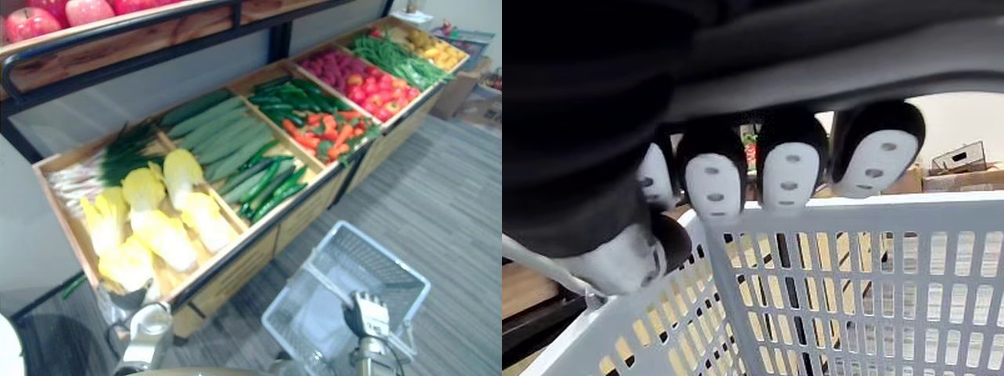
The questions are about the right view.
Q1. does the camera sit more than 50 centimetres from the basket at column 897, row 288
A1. no

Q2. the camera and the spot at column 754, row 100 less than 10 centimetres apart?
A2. yes

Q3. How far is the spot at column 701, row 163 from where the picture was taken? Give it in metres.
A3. 0.084

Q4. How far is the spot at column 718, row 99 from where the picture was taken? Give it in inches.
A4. 3.0

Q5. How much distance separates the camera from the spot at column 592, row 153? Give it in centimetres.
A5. 6.4

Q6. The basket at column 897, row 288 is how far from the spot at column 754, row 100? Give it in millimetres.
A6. 233

